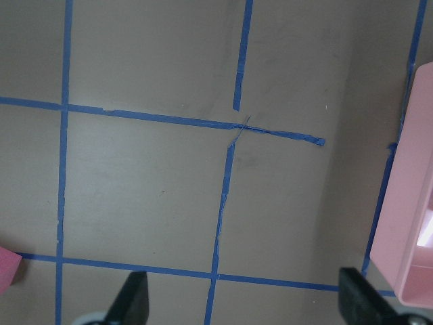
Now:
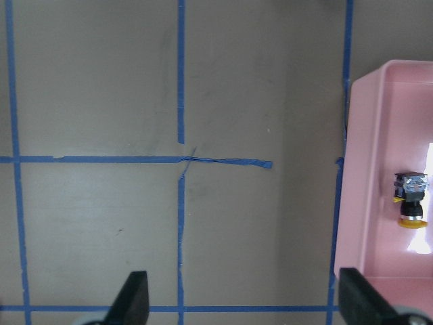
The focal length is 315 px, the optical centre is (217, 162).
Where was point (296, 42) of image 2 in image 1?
[367, 19]
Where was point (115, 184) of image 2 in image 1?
[163, 144]
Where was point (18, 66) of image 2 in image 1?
[77, 10]
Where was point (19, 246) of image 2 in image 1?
[58, 196]
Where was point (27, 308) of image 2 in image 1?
[59, 259]
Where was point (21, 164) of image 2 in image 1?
[69, 113]
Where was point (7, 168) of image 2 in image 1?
[54, 116]
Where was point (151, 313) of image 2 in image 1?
[183, 277]
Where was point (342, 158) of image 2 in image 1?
[395, 143]
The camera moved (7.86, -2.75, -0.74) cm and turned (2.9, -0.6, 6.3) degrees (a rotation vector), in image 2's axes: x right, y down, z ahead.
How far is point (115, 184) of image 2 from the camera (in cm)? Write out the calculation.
Same point in image 1: (163, 144)
Lens distortion: small
With the camera's turn undone = (163, 144) rotated by (-2.9, 0.6, -6.3) degrees = (166, 166)
Parallax in x = 166 - 115 = 51 px
Pixels from centre = 166 - 217 = -51 px
Depth = (focal length * move right - pixels from centre * move ahead) / parallax = (315 * 7.86 - (-51) * (-0.74)) / 51 = (2475.9 - 37.74) / 51 = 2438.16 / 51 = 47.8 cm
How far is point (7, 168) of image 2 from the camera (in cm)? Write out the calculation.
Same point in image 1: (54, 116)
Lens distortion: small
With the camera's turn undone = (54, 116) rotated by (-2.9, 0.6, -6.3) degrees = (56, 150)
Parallax in x = 56 - 7 = 49 px
Pixels from centre = 56 - 217 = -161 px
Depth = (focal length * move right - pixels from centre * move ahead) / parallax = (315 * 7.86 - (-161) * (-0.74)) / 49 = (2475.9 - 119.14) / 49 = 2356.76 / 49 = 48.1 cm
